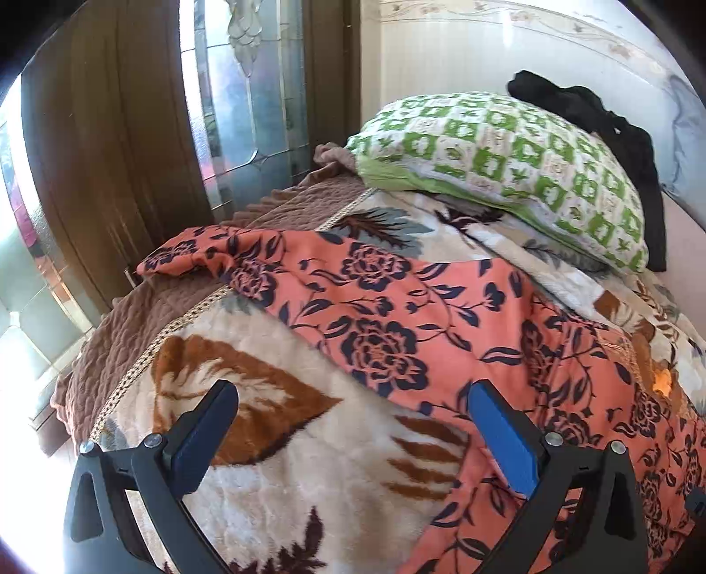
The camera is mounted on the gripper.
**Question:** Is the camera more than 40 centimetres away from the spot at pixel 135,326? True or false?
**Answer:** False

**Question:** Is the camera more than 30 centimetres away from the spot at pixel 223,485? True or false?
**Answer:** False

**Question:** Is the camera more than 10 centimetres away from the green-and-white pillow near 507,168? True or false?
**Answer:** True

